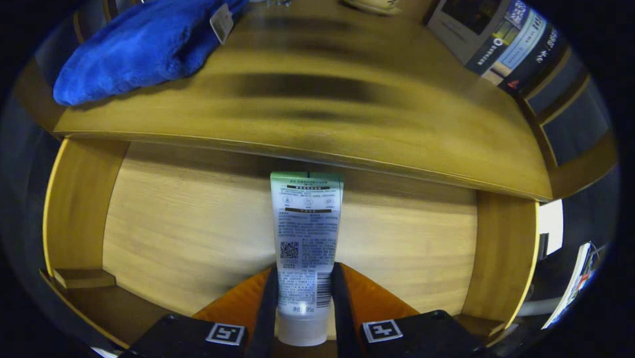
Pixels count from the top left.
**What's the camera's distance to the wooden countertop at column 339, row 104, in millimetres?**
130 millimetres

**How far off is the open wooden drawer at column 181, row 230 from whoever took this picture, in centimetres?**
20.4 centimetres

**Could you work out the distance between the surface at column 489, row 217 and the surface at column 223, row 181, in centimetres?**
36.3 centimetres

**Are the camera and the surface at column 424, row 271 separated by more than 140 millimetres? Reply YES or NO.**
YES

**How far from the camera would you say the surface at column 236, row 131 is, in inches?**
4.5 inches

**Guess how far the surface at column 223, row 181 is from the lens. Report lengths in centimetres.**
22.9 centimetres

